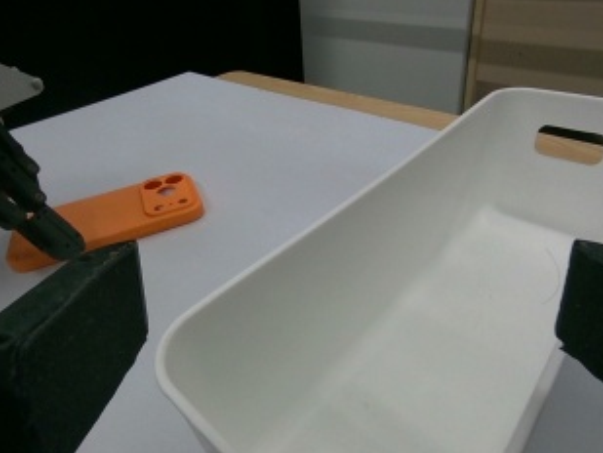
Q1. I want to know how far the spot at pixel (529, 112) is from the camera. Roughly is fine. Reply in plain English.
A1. In this image, the depth of the spot at pixel (529, 112) is roughly 27 cm.

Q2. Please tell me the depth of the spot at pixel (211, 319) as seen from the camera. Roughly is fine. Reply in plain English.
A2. In this image, the depth of the spot at pixel (211, 319) is roughly 15 cm.

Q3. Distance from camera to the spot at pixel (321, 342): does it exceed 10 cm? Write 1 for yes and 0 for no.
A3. 1

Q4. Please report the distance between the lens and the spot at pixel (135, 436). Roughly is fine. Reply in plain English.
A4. From the viewpoint of this photo, the spot at pixel (135, 436) is 21 cm away.

